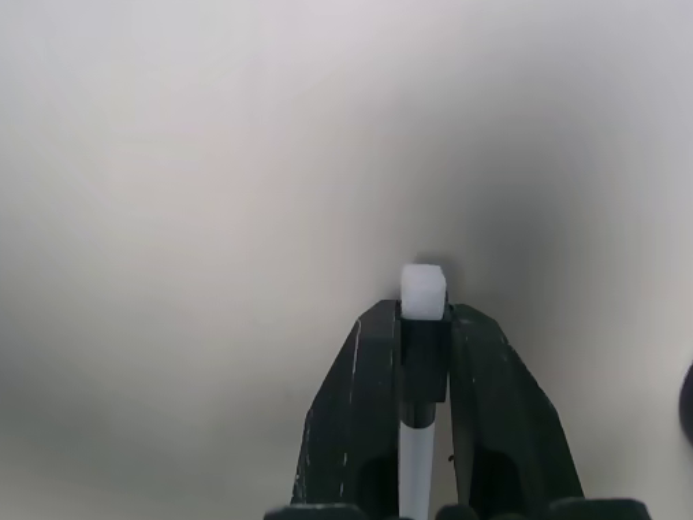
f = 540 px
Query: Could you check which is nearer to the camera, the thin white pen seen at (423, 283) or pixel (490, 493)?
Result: Pixel (490, 493)
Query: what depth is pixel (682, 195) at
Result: 5.0 inches
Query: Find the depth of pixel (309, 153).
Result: 5.0 inches
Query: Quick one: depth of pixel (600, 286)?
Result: 5.4 inches
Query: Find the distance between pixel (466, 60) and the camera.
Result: 4.7 inches
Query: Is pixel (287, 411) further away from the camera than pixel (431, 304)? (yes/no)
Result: Yes
